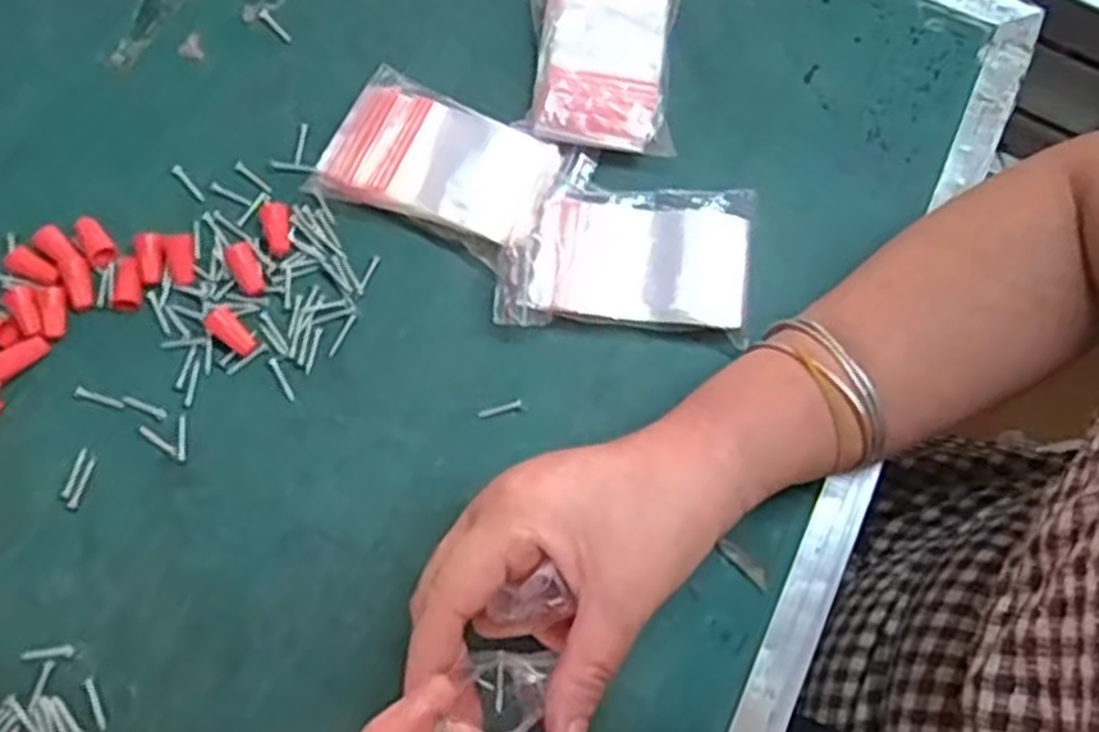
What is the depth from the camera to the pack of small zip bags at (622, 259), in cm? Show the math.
Edge pixels: (501, 255), (751, 264)
Actual span across the view: about 11.1 cm
Span in the image = sqrt((751 - 501)^2 + (264 - 255)^2) = 250 px
Focal length: about 930 px
Distance from the camera = focal length * actual span / span in the image = 930 * 11.1 / 250 = 41.3 cm
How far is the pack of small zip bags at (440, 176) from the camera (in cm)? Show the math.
Edge pixels: (338, 126), (536, 217)
Actual span across the view: about 9.9 cm
Span in the image = sqrt((536 - 338)^2 + (217 - 126)^2) = 218 px
Distance from the camera = focal length * actual span / span in the image = 930 * 9.9 / 218 = 42.2 cm
